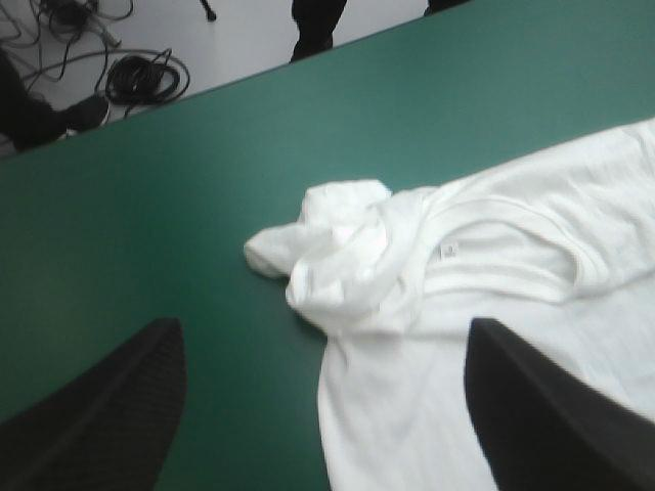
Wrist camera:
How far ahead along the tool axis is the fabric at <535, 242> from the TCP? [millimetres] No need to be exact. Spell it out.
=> Two hundred eighty-three millimetres.
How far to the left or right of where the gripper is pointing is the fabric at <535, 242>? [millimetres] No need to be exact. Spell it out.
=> One hundred seventy-six millimetres right.
